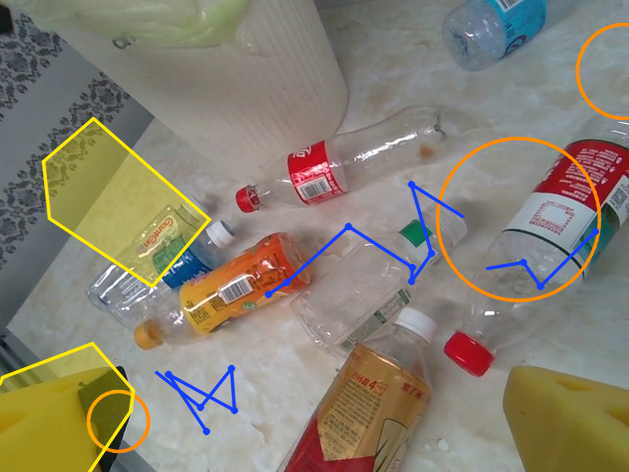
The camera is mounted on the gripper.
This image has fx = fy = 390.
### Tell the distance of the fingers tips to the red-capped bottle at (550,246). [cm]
23.4 cm

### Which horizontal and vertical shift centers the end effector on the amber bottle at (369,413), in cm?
3.6 cm to the right and 14.4 cm down

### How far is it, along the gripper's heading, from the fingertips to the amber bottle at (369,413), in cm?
11.2 cm

